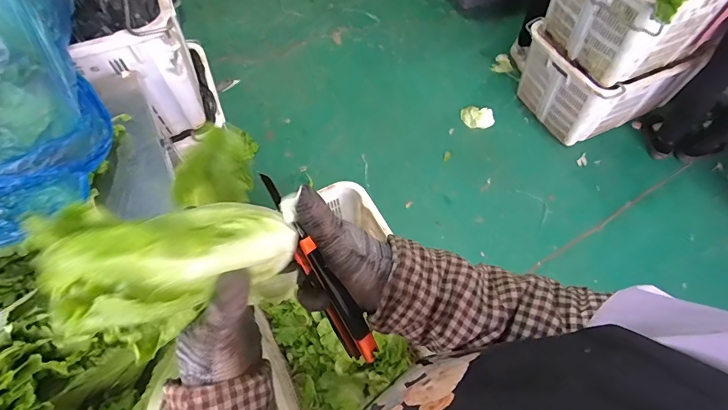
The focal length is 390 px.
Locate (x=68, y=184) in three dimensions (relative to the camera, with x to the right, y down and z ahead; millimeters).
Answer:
(-465, -32, 621)

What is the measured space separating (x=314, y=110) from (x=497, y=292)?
1.64 meters

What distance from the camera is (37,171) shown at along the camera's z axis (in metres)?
0.61

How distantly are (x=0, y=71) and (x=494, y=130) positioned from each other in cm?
171.1

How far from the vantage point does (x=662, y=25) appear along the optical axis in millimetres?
1211

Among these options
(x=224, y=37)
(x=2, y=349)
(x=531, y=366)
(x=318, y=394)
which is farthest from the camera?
(x=224, y=37)

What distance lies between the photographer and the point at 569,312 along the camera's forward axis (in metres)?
0.34

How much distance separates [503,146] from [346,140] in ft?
2.35

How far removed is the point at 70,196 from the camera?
617mm

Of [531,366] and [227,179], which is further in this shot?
[227,179]

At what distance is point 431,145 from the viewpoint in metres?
1.79

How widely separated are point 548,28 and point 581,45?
0.16 meters

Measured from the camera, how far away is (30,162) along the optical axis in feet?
2.00

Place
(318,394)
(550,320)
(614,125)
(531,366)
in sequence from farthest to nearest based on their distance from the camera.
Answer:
(614,125)
(318,394)
(550,320)
(531,366)

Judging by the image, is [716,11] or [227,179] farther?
[716,11]

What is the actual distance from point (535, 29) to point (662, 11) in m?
0.52

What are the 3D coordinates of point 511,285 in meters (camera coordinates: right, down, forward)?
(0.128, 0.070, 0.341)

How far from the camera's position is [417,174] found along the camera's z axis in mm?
1709

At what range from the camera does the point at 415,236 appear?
155.2cm

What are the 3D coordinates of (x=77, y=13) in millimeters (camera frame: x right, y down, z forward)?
(-685, -458, 944)

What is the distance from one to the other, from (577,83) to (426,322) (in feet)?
5.22

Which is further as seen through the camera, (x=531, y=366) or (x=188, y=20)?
(x=188, y=20)

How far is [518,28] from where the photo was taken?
6.677ft
